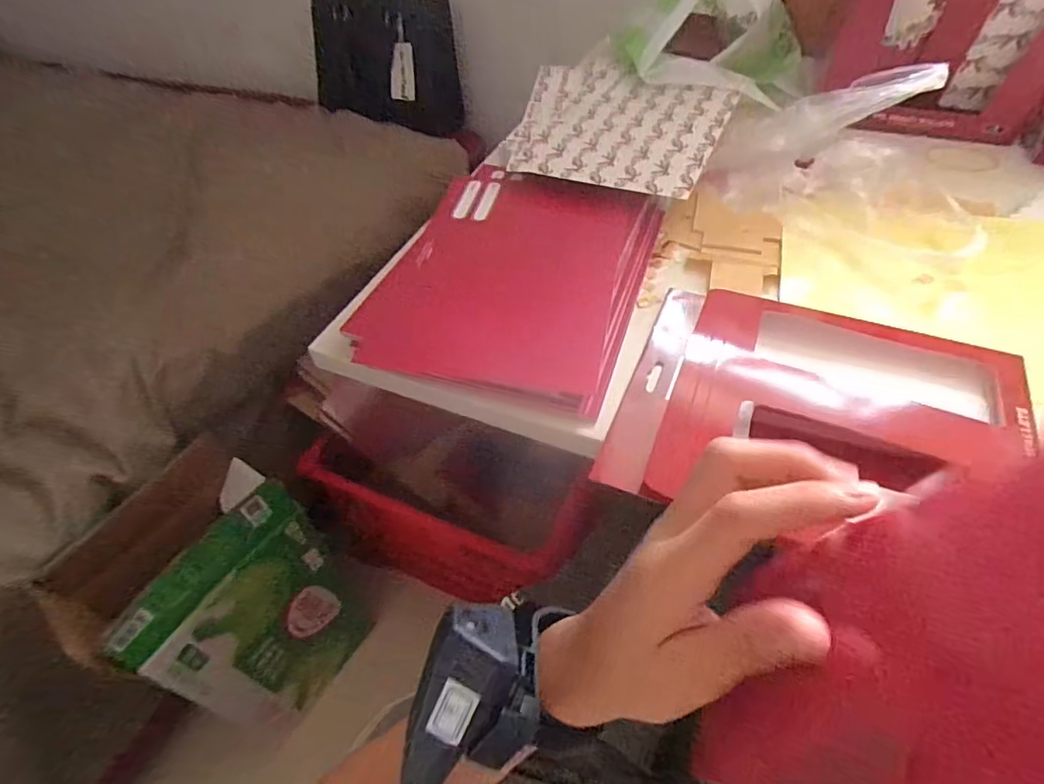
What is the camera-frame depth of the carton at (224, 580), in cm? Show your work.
Edge pixels: (121, 505), (299, 715)
Physical size parallel to the image plane ~ 31.8 cm
Size in pixels = sqrt((299 - 121)**2 + (715 - 505)**2) = 275 px
Focal length ~ 530 px
Distance = focal length * physical size / size in pixels = 530 * 31.8 / 275 = 61.3 cm
